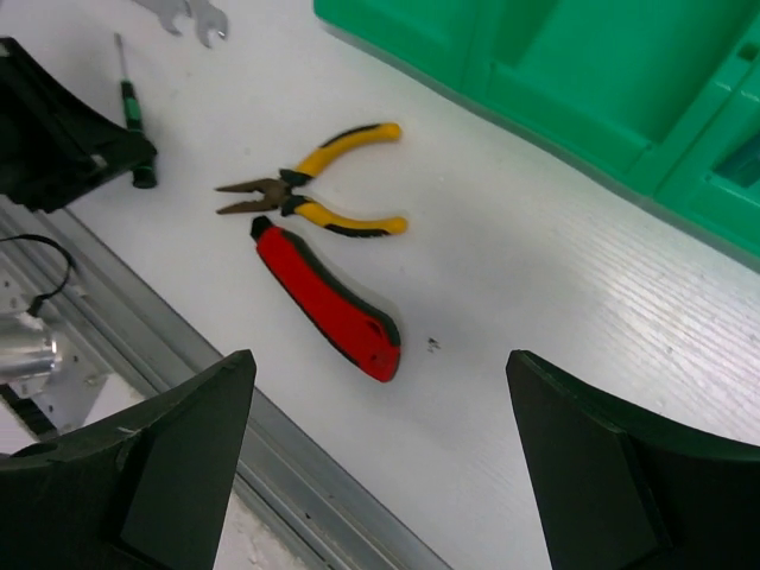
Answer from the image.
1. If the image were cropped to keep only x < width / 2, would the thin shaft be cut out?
No.
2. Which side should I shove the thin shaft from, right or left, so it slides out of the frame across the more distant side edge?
Left.
